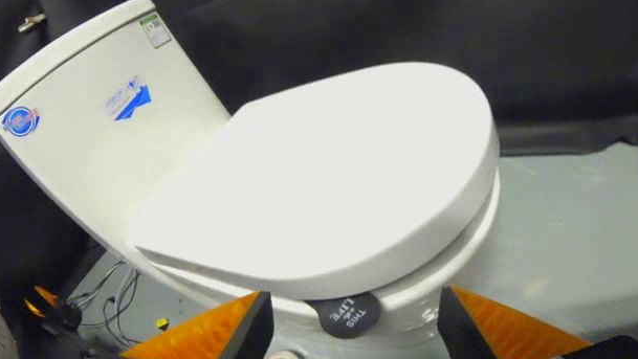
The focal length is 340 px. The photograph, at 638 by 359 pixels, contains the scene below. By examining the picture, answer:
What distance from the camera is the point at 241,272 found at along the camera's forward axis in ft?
0.815

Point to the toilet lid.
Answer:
(332,174)

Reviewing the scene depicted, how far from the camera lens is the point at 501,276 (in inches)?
19.01

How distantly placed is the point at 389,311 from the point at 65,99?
484mm

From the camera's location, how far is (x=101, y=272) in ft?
3.618

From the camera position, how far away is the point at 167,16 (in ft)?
2.563

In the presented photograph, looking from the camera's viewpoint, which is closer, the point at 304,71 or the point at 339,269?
the point at 339,269

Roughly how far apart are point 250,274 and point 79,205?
1.070 ft

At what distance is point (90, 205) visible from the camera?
0.408 metres

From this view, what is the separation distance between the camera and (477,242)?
23.6 centimetres

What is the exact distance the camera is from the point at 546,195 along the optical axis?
0.549 meters

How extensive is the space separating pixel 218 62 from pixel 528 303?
36.77 inches

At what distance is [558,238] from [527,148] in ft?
0.928

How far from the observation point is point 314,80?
0.806 meters

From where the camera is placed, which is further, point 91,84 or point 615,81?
point 615,81

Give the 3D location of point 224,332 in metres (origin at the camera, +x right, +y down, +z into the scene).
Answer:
(-0.037, 0.067, 0.117)

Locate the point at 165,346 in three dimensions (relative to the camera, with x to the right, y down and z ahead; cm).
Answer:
(-5.7, 7.0, 10.1)
